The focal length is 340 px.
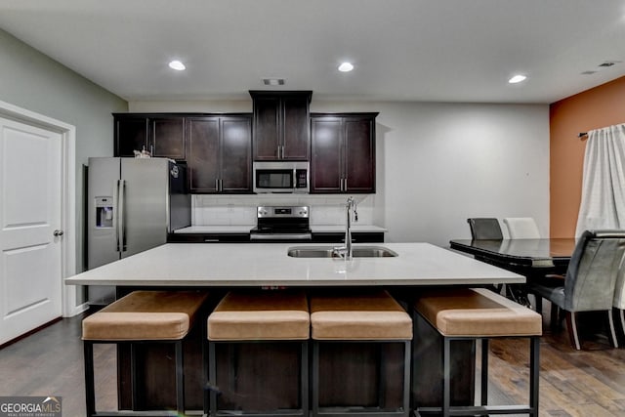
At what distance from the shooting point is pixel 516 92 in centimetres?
422

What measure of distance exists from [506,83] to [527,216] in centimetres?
194

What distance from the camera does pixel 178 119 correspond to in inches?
169

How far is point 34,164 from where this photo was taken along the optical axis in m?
3.13

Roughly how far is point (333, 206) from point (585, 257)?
9.14ft

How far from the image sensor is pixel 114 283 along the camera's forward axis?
4.97 feet

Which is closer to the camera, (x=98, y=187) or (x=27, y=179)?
(x=27, y=179)

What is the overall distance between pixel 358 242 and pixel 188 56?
267cm

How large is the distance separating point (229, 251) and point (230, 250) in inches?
1.8

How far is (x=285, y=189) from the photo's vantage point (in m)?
4.23

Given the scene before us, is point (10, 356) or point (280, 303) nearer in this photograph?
point (280, 303)

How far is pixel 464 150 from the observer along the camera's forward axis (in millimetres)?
4719

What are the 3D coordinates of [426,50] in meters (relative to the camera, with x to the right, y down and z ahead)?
(1.03, -1.43, 3.06)

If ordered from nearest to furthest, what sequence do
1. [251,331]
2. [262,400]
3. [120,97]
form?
[251,331], [262,400], [120,97]

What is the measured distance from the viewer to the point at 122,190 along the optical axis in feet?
12.2

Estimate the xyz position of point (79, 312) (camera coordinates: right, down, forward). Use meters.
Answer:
(-2.49, 1.12, 3.61)

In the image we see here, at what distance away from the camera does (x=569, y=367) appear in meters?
2.42

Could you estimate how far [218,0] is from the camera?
2295 millimetres

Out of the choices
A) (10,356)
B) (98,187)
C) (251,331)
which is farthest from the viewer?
(98,187)

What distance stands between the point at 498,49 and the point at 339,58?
143 centimetres

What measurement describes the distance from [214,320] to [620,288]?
3.09m

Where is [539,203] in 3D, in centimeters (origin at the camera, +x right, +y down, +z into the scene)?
(321, -7, 477)

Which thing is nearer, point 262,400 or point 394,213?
point 262,400
